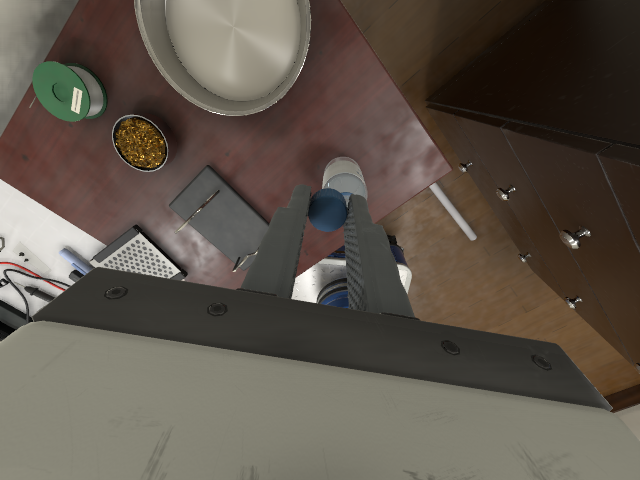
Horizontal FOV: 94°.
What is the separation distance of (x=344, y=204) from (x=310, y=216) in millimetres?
24

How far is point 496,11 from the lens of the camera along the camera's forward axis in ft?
2.77

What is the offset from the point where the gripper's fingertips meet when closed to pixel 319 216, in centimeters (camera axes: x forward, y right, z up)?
(-1.2, -0.6, -0.8)

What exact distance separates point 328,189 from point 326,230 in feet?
0.09

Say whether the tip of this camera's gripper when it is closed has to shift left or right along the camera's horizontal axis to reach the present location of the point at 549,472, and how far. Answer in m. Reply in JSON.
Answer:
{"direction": "right", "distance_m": 0.034}

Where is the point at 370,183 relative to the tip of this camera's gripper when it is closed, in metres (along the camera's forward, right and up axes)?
(0.151, 0.055, 0.044)

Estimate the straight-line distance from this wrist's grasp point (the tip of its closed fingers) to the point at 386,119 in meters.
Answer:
0.17

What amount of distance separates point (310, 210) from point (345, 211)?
2.3 centimetres

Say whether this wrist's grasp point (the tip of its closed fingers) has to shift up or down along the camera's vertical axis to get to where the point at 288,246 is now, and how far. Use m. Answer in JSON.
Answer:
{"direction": "down", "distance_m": 0.026}

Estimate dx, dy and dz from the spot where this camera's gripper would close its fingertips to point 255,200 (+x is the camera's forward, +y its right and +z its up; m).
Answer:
(0.166, -0.087, 0.026)

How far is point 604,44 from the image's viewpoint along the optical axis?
1.493ft

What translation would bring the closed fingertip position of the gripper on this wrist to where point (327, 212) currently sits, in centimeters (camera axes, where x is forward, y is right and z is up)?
(-1.4, -0.1, -0.6)

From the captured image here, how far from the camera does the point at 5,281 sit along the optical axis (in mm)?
447

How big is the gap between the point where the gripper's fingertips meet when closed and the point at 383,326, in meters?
0.14

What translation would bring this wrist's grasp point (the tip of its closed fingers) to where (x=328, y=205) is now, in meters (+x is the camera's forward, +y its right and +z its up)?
(-0.016, 0.000, -0.002)

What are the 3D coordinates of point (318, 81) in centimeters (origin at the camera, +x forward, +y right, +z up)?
(30.8, -0.2, 16.5)

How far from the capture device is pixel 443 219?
1.15 m

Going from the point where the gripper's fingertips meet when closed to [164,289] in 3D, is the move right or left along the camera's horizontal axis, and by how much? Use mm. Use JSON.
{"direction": "left", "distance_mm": 45}

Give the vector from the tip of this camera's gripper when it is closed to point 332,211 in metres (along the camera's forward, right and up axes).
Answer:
(-0.014, 0.003, -0.005)

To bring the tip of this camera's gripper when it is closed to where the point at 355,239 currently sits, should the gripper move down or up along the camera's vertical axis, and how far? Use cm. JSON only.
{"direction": "down", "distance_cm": 2.3}
